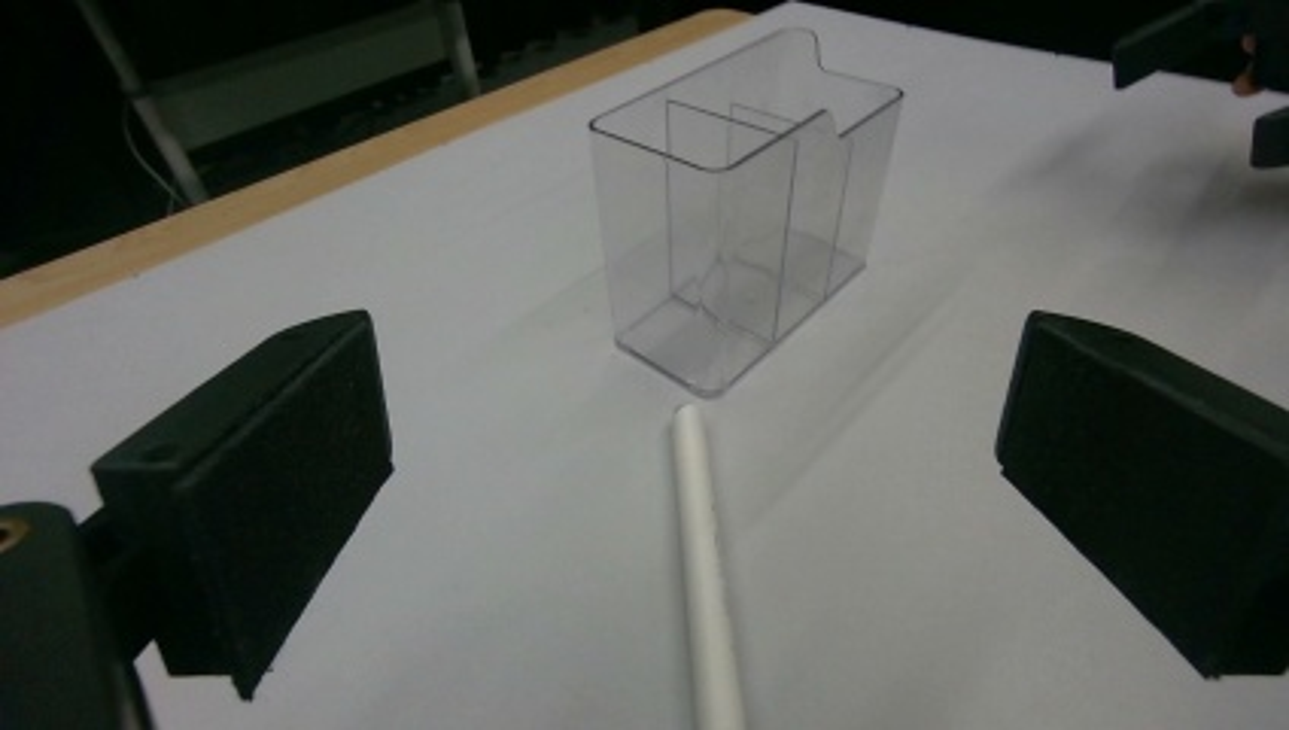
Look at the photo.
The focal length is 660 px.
- the organiser at (x=740, y=241) est. width: 143 millimetres
- the organiser at (x=740, y=241) distance from viewpoint: 229 millimetres
